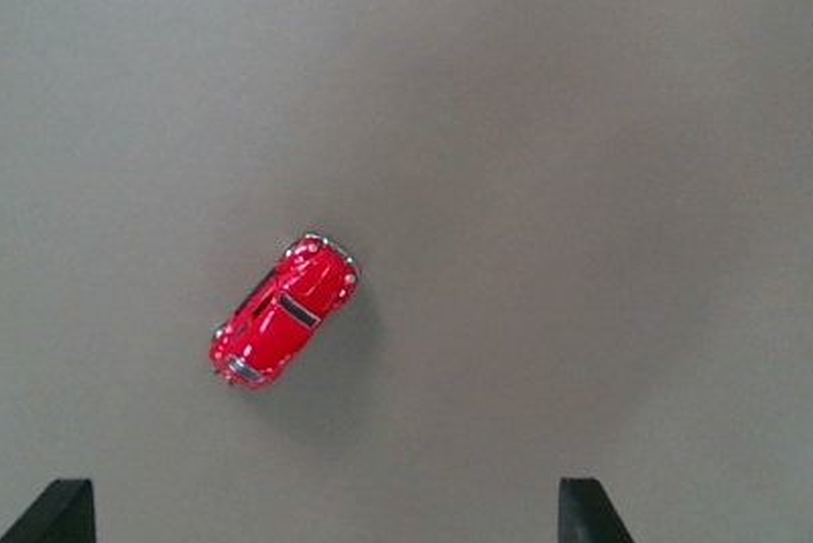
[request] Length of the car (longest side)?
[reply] 10.5 cm
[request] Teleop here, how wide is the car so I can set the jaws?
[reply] 4.5 cm
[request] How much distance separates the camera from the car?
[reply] 47.2 cm
